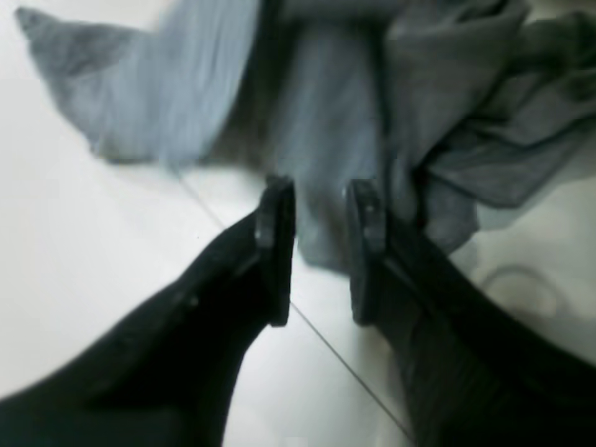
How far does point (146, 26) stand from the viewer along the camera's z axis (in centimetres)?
30.9

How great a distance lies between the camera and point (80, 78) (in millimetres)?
285

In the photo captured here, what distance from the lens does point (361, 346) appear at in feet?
0.77

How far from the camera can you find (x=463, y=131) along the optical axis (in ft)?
0.80

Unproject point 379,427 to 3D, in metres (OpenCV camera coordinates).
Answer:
(0.055, 0.138, 0.223)

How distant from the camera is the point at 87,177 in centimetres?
28.2

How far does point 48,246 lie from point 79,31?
0.18 meters

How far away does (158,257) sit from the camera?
263 millimetres

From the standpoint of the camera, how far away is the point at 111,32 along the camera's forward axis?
0.959 feet

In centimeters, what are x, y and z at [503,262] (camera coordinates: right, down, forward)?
(15.2, 2.9, 23.8)

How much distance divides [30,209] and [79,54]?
5.16 inches

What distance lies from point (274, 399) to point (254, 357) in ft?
0.10

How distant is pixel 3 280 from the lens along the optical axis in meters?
0.27

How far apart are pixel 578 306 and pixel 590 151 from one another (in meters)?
0.12

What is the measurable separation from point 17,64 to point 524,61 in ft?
1.39

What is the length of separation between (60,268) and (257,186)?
0.525ft

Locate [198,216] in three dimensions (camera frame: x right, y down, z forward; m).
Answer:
(-0.076, -0.005, 0.267)

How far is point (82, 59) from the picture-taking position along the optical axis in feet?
0.95
